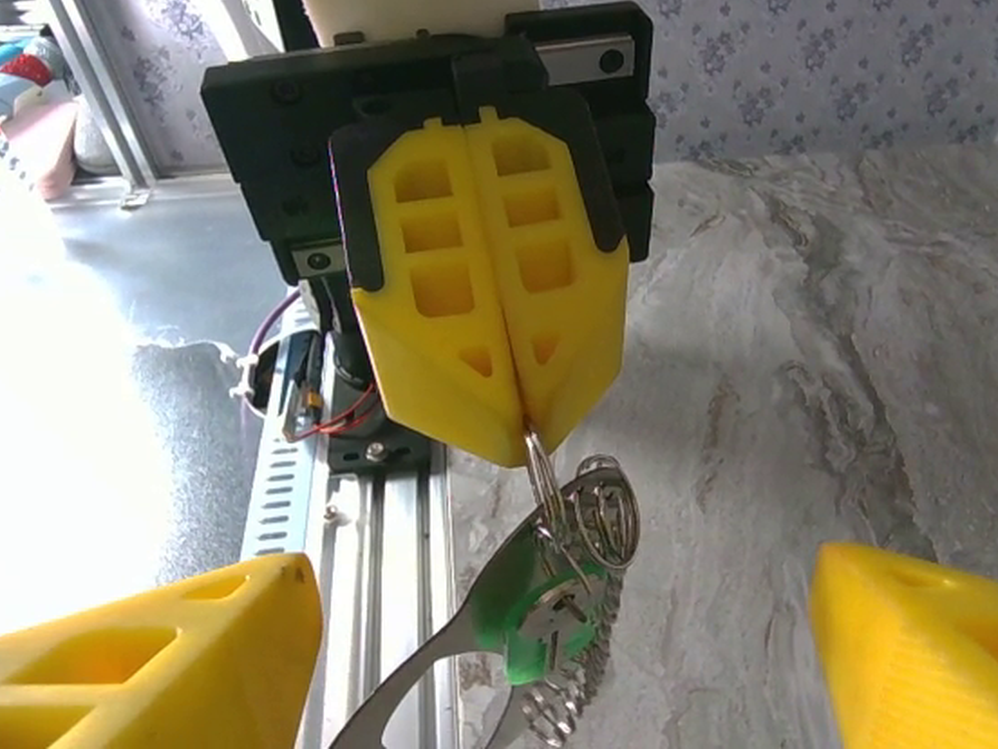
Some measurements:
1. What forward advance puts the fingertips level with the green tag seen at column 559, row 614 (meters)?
Around 0.021 m to go.
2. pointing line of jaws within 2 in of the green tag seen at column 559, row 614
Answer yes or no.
Yes.
